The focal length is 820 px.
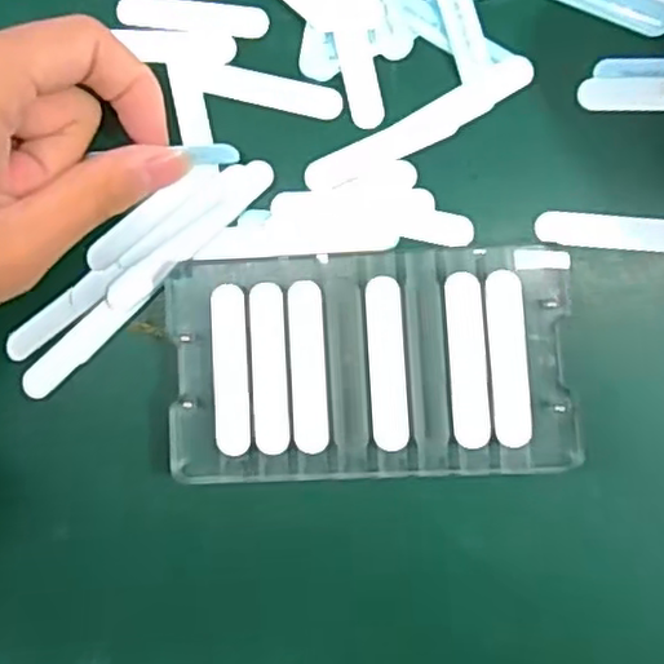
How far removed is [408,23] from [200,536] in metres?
0.18

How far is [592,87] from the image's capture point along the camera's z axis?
10.03 inches

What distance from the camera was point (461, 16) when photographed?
0.25m

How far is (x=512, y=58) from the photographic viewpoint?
253 mm

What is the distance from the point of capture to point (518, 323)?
9.78 inches

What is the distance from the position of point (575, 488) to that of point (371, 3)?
0.539ft

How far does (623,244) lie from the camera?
0.26 m

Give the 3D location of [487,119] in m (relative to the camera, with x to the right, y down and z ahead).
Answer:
(0.049, -0.068, 0.256)

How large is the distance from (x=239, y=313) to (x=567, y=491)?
0.373ft

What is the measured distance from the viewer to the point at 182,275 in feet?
0.85

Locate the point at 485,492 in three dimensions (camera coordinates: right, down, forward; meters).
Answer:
(0.046, 0.048, 0.262)

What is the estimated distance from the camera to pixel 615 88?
0.25 m

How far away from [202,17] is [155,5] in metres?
0.02

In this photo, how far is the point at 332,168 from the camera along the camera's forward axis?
260 mm

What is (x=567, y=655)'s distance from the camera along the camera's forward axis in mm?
265

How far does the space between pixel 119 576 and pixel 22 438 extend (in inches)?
2.14

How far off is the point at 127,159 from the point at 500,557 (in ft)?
0.55

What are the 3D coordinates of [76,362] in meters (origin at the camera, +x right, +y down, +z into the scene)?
(-0.083, 0.009, 0.266)
